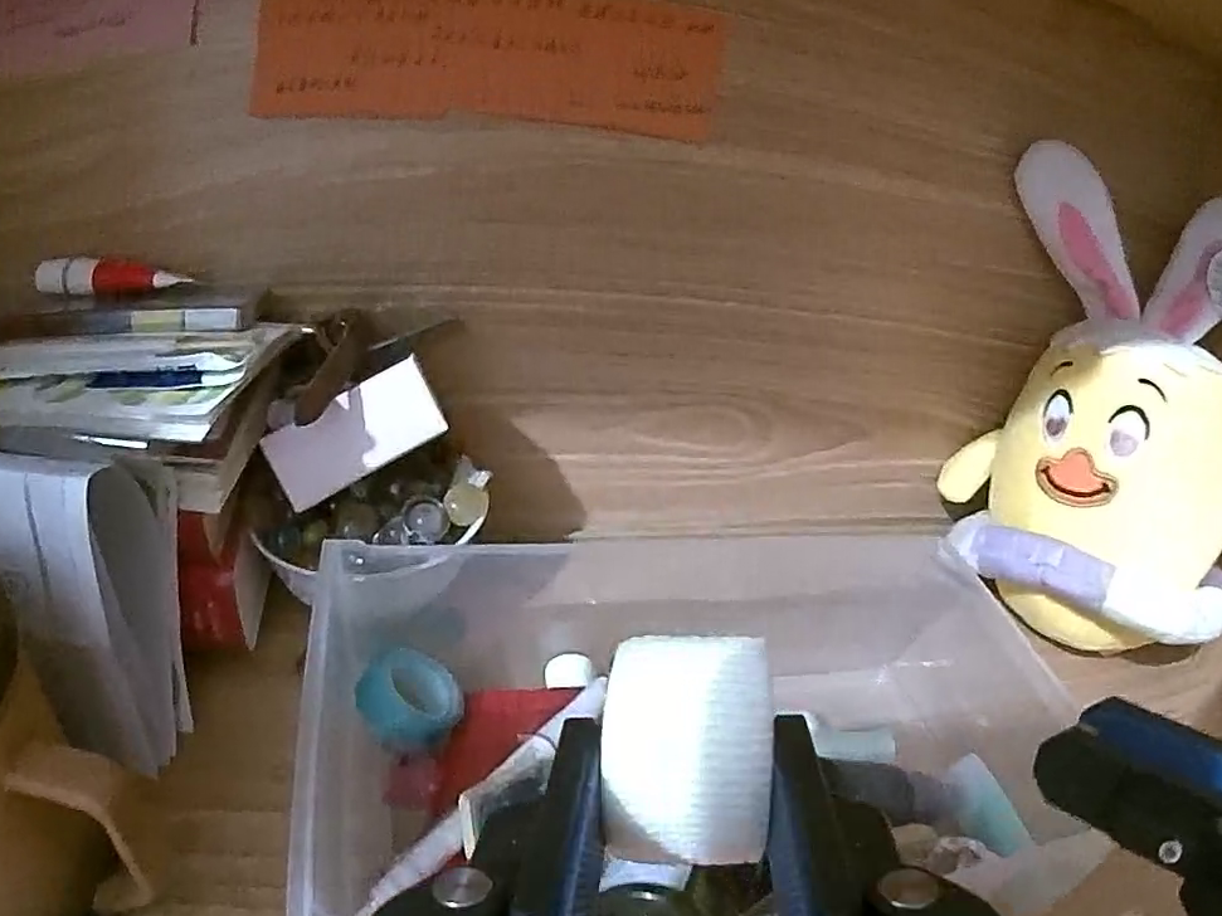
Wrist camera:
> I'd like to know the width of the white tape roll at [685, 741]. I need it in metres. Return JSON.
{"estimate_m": 0.024}
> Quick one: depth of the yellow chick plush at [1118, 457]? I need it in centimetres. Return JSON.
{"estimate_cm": 34.0}
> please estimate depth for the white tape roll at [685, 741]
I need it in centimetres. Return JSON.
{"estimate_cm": 10.7}
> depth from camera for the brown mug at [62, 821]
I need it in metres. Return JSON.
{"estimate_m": 0.156}
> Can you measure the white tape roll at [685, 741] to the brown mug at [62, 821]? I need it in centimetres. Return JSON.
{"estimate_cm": 19.1}
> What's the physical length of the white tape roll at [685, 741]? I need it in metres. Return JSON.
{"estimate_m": 0.034}
